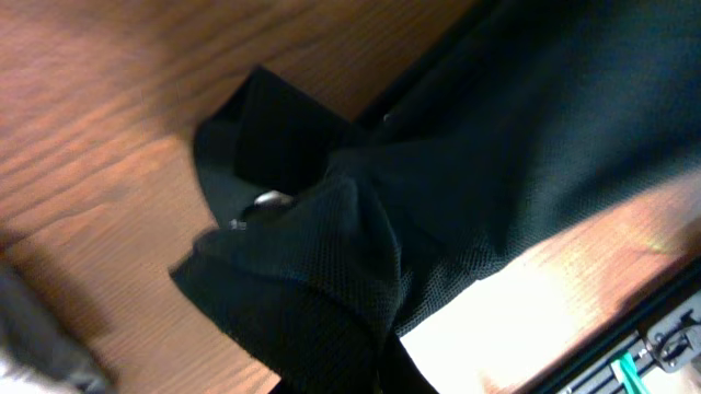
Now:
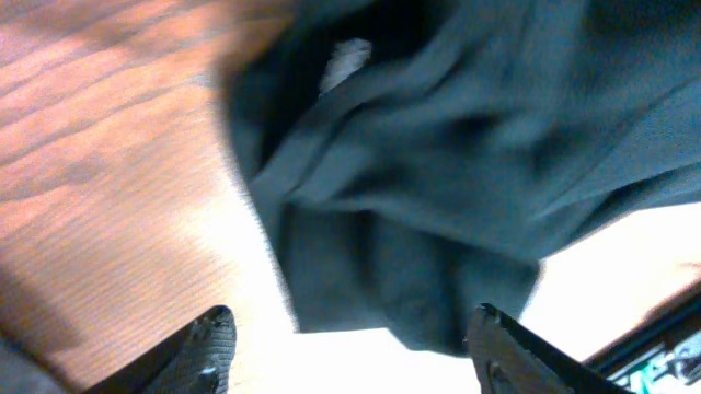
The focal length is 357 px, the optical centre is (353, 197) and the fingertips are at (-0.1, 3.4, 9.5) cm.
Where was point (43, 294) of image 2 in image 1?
[87, 288]
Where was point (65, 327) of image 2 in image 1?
[102, 316]
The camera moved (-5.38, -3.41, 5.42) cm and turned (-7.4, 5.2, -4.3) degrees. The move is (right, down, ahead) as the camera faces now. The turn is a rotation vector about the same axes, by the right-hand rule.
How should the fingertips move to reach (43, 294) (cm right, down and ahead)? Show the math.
In image 1: (87, 288)
Lens distortion: small
Corrected for the turn = (87, 288) rotated by (7.4, -5.2, 4.3) degrees = (35, 223)
Parallax in y = 223 - 294 = -71 px
Pixels from centre = 223 - 197 = 26 px
Depth = (focal length * move down - pixels from centre * move ahead) / parallax = (357 * (-3.41) - 26 * 5.42) / (-71) = (-1217.37 - 140.92) / (-71) = -1358.29 / (-71) = 19.1 cm
Right of the camera ≈ -16.8 cm
Down from the camera ≈ 5.3 cm
From the fingertips = (right, down, depth) - fingertips = (-16.8, 5.3, 19.1) - (-0.1, 3.4, 9.5) = (-16.7, 1.9, 9.6) cm
Would the fingertips close on that exact spot? no
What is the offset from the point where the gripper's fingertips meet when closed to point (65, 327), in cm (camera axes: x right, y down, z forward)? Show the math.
In image 1: (102, 316)
Lens distortion: small
Corrected for the turn = (102, 316) rotated by (7.4, -5.2, 4.3) degrees = (52, 252)
Parallax in y = 252 - 327 = -75 px
Pixels from centre = 252 - 197 = 55 px
Depth = (focal length * move down - pixels from centre * move ahead) / parallax = (357 * (-3.41) - 55 * 5.42) / (-75) = (-1217.37 - 298.1) / (-75) = -1515.47 / (-75) = 20.2 cm
Right of the camera ≈ -16.5 cm
Down from the camera ≈ 7.5 cm
From the fingertips = (right, down, depth) - fingertips = (-16.5, 7.5, 20.2) - (-0.1, 3.4, 9.5) = (-16.4, 4.1, 10.7) cm
Would the fingertips close on that exact spot? no
